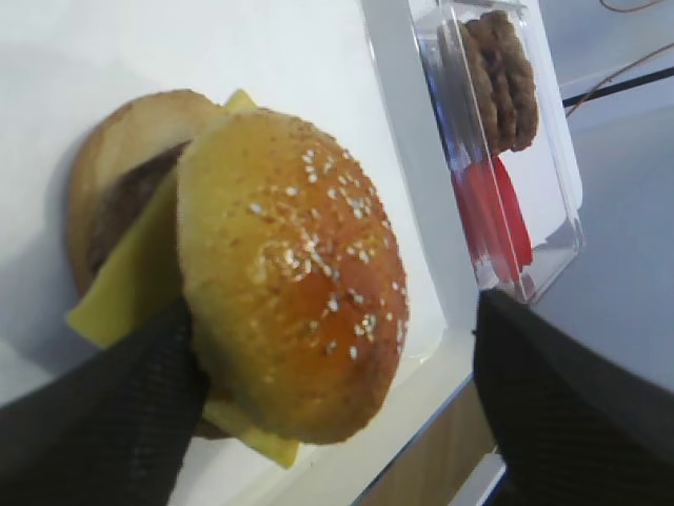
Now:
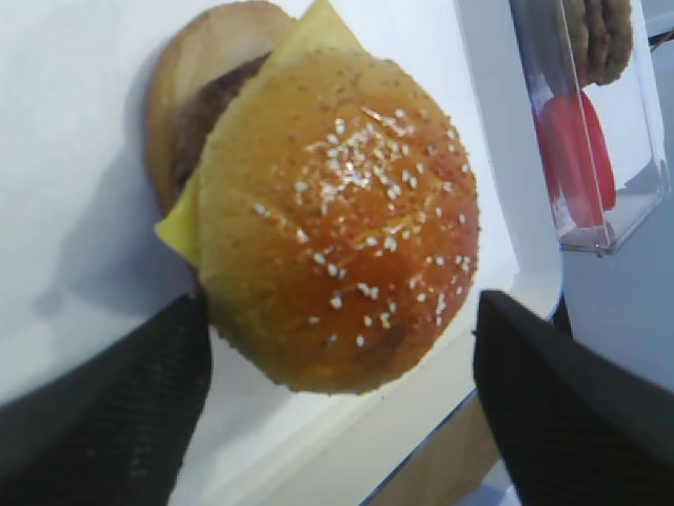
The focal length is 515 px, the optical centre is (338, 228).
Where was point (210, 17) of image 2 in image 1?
[133, 108]
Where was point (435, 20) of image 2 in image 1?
[359, 95]
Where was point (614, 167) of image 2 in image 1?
[532, 224]
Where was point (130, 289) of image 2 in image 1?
[45, 373]
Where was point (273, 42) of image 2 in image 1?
[197, 128]
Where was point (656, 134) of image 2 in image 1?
[569, 193]
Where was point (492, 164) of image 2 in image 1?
[418, 226]
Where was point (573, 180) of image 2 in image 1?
[491, 241]
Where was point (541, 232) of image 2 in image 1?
[466, 289]
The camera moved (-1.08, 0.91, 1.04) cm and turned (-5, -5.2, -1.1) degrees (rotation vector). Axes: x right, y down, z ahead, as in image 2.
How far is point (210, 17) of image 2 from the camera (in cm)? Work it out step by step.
Same point in image 1: (133, 108)
Lens distortion: small
Without the rotation = (133, 108) rotated by (5, 5.2, 1.1) degrees = (184, 61)
Parallax in y = 61 - 17 = 44 px
Pixels from centre = 61 - 228 = -167 px
Depth = (focal length × move down - pixels from centre × move ahead) / parallax = (515 × 0.91 - (-167) × 1.04) / 44 = (468.65 - (-173.68)) / 44 = 642.33 / 44 = 14.6 cm
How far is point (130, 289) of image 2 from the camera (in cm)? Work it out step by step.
Same point in image 1: (45, 373)
Lens distortion: small
Without the rotation = (45, 373) rotated by (5, 5.2, 1.1) degrees = (107, 315)
Parallax in y = 315 - 289 = 26 px
Pixels from centre = 315 - 228 = 87 px
Depth = (focal length × move down - pixels from centre × move ahead) / parallax = (515 × 0.91 - 87 × 1.04) / 26 = (468.65 - 90.48) / 26 = 378.17 / 26 = 14.5 cm
